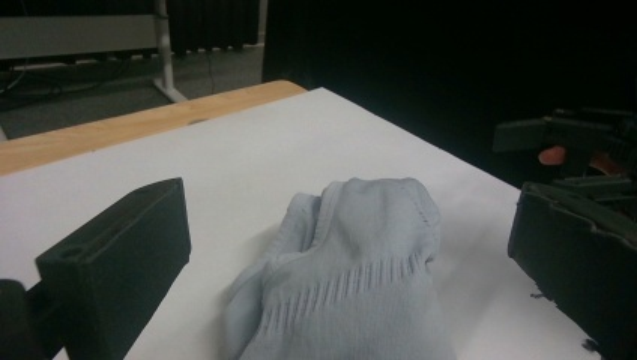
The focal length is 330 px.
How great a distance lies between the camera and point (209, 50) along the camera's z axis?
233.4 cm

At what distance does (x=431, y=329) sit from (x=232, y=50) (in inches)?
104.46

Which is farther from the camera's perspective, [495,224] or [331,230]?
[495,224]

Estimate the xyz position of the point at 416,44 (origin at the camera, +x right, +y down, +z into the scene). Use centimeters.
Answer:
(28.4, -39.6, 94.0)

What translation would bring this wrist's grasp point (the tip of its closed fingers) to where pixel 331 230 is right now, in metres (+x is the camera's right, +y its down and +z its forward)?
(-0.001, 0.026, 0.110)

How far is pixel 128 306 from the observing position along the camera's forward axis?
6.3 centimetres

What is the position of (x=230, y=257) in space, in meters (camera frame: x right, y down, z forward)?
(-0.078, 0.068, 0.290)

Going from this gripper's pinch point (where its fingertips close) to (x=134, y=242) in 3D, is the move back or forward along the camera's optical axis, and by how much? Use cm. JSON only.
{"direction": "back", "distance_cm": 4.8}

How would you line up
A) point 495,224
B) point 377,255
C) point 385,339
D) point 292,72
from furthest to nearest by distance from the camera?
point 292,72 → point 495,224 → point 377,255 → point 385,339

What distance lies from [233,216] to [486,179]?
36.4 centimetres

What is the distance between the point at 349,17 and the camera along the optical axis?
111.5 centimetres

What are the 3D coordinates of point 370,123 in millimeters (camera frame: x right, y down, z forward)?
(87, -96, 547)

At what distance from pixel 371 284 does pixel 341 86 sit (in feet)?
3.719

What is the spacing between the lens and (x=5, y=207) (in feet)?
0.938

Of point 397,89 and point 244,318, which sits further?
point 397,89

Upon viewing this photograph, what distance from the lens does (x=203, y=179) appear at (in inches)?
14.31

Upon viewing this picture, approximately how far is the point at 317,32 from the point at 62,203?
1.149 meters

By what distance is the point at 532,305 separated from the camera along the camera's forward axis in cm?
31.1

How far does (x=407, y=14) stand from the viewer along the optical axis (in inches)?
36.97

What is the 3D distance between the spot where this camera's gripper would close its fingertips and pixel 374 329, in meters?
0.093

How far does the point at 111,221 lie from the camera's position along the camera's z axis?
6.5 cm

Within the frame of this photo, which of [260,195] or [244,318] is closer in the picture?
[244,318]

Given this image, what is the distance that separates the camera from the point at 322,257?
0.676 ft

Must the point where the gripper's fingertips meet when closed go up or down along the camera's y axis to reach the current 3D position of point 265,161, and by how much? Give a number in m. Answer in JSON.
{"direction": "up", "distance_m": 0.032}

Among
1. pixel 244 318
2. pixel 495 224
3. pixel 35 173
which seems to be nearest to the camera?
pixel 244 318

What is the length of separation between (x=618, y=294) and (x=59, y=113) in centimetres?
189.0

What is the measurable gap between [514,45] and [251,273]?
2.694ft
